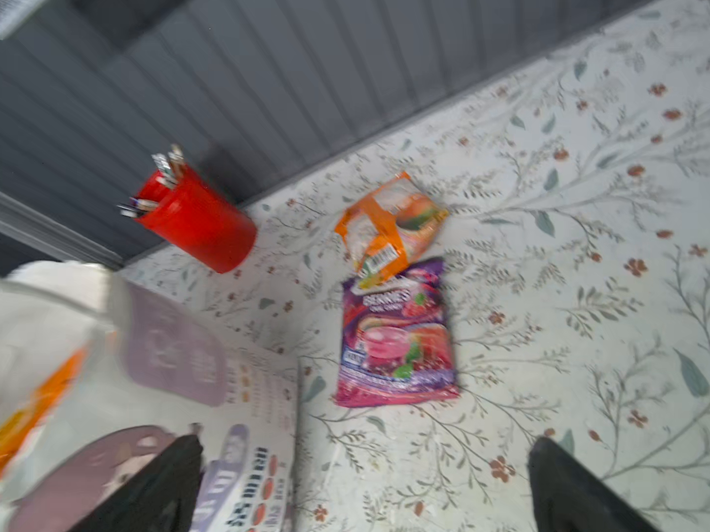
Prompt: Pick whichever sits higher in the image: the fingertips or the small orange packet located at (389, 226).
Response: The small orange packet located at (389, 226).

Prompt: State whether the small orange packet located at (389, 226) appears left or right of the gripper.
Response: Right.

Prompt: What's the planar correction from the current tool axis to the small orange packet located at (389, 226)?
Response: 1.3 inches to the right, then 2.0 inches down.

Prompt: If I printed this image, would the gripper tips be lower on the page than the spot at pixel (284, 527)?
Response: No.

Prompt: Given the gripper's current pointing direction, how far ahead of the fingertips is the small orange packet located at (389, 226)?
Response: 12.1 inches.

